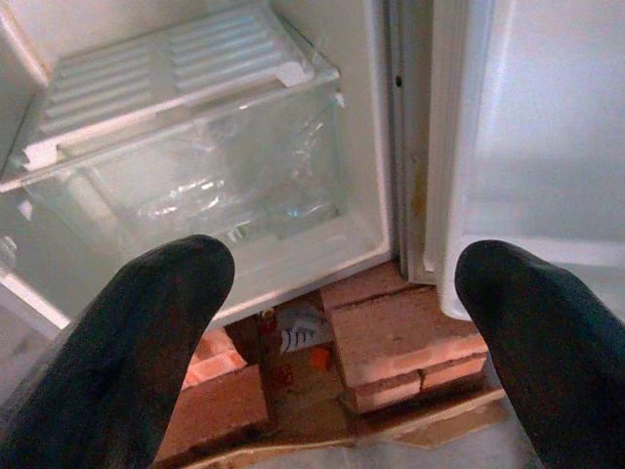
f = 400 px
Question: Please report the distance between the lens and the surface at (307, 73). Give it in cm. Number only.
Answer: 43.8

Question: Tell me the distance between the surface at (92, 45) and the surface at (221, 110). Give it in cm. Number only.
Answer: 30.1

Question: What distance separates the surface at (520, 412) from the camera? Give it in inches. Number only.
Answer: 3.1

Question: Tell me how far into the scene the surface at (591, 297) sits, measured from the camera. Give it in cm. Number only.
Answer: 7.0

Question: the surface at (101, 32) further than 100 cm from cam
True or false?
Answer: False.

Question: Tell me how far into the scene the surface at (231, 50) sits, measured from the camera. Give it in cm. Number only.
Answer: 47.3

